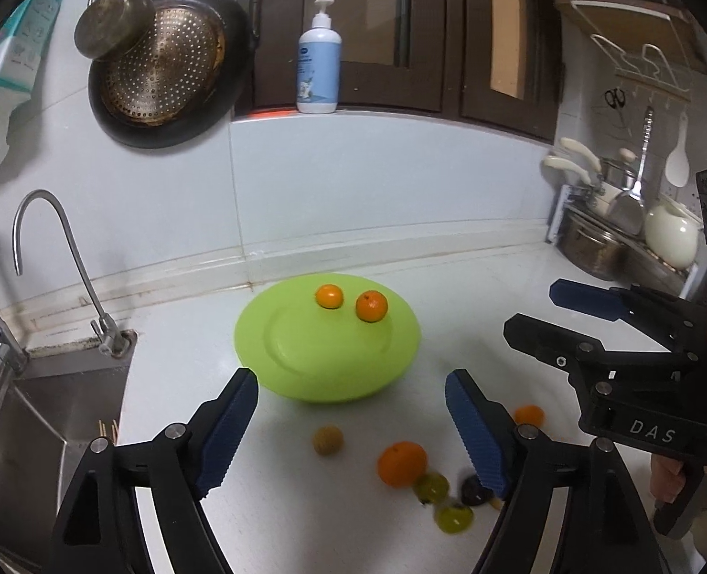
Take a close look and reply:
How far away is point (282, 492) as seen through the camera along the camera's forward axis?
0.195 m

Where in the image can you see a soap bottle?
[319,59]

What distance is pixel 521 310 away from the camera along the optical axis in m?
0.412

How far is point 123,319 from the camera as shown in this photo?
35.5 cm

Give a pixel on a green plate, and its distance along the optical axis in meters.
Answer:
[307, 367], 0.307 meters

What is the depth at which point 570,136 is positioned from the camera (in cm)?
53.3

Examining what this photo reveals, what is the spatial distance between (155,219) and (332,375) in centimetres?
32.5

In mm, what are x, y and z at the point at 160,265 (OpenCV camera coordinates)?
(-296, -35, 381)

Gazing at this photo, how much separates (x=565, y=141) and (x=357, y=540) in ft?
2.381

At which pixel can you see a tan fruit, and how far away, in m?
[327, 440], 0.221 m

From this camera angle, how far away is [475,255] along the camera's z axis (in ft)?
1.824

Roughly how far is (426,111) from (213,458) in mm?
566

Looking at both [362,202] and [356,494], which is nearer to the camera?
[356,494]

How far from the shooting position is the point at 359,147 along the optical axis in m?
0.396

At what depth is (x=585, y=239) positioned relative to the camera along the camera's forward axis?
0.510 meters

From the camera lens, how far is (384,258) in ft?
1.653

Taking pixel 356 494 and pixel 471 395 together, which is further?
pixel 356 494

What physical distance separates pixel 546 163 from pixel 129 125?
752 mm

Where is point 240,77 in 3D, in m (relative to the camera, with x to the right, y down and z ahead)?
(-0.137, -0.257, 0.271)

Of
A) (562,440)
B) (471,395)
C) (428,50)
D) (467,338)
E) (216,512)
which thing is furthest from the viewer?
(428,50)
